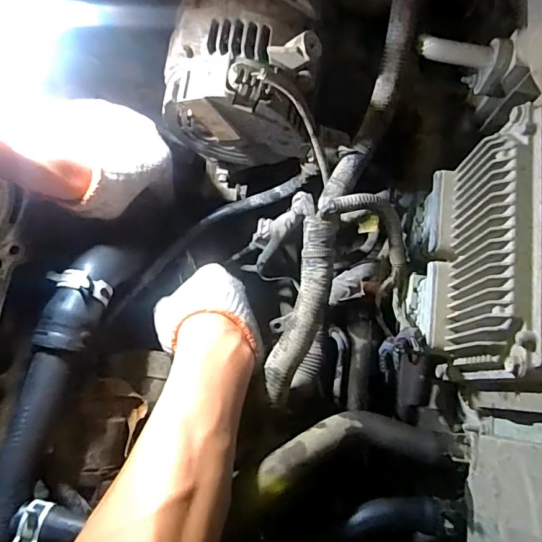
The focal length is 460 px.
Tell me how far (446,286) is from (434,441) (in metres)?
0.127

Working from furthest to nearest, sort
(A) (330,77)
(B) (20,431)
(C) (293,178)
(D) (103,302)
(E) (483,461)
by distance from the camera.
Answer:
1. (A) (330,77)
2. (C) (293,178)
3. (D) (103,302)
4. (B) (20,431)
5. (E) (483,461)

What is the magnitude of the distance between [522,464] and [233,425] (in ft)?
0.583

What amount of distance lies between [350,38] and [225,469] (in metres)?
0.445

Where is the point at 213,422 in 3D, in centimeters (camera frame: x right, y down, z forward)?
(-3.7, 9.7, 30.1)

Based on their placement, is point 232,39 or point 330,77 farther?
point 330,77

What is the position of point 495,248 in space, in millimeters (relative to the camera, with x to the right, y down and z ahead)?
(160, -16, 327)

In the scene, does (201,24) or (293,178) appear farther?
(293,178)

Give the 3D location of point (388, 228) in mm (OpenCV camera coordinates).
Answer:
(98, -35, 383)

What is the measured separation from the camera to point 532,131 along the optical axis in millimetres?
300

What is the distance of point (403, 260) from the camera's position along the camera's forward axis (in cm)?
39.4

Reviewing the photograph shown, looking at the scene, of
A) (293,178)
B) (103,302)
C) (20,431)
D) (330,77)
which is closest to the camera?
(20,431)

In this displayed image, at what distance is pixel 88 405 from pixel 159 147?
0.769 ft

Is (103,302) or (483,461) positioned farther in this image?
(103,302)

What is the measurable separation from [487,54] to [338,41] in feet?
0.646

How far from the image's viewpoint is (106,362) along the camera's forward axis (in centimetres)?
45.0

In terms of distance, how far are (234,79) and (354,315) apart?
407 millimetres

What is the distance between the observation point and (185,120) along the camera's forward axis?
1.281ft

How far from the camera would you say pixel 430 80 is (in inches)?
18.99

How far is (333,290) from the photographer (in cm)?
44.1

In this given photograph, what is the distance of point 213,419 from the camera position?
30.3cm

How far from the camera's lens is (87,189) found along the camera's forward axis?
0.364 m

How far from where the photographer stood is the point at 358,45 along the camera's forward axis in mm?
503
